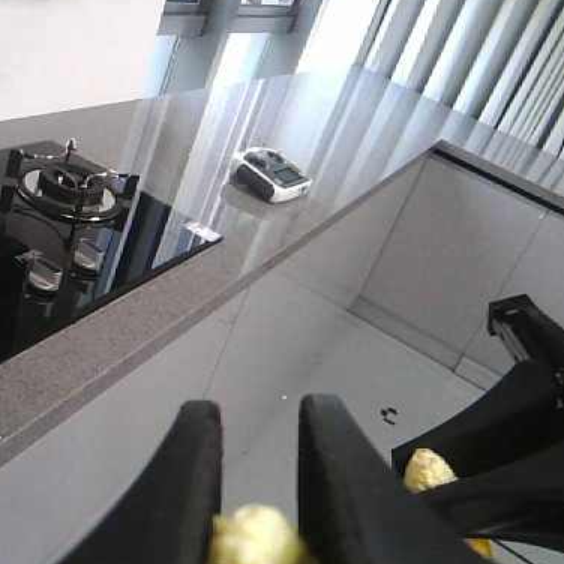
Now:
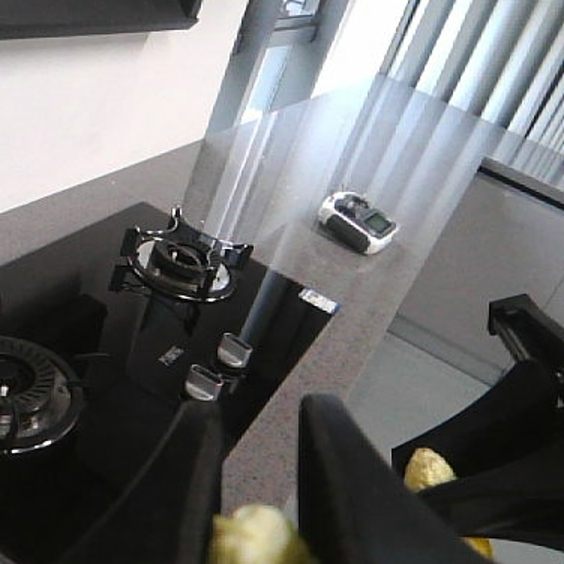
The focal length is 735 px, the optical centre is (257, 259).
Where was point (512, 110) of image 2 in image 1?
[482, 102]
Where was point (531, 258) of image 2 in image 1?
[487, 241]
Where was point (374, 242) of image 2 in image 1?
[278, 190]
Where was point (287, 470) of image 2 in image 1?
[115, 350]
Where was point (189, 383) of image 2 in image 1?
[33, 273]
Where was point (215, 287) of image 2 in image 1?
[96, 209]
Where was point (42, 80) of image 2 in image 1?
out of view
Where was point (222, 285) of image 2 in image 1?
[104, 209]
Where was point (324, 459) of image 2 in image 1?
on the gripper
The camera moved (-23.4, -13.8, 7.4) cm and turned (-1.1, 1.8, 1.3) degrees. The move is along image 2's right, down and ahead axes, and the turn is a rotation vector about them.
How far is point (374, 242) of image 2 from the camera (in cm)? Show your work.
Match in image 1: (278, 190)
Lens distortion: small
Without the rotation = (278, 190) rotated by (1.1, -1.8, -1.3) degrees = (253, 176)
Shift in x = 253 - 374 = -121 px
Pixels from centre = 253 - 257 = -4 px
Depth = (focal length × move right - pixels from centre × move ahead) / shift = (735 × (-23.4) - (-4) × 7.4) / (-121) = (-17199 - (-29.6)) / (-121) = -17169.4 / (-121) = 141.9 cm
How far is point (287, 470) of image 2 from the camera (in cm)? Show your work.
Match in image 1: (115, 350)
Lens distortion: small
Without the rotation = (115, 350) rotated by (1.1, -1.8, -1.3) degrees = (93, 340)
Shift in x = 93 - 287 = -194 px
Pixels from centre = 93 - 257 = -164 px
Depth = (focal length × move right - pixels from centre × move ahead) / shift = (735 × (-23.4) - (-164) × 7.4) / (-194) = (-17199 - (-1213.6)) / (-194) = -15985.4 / (-194) = 82.4 cm
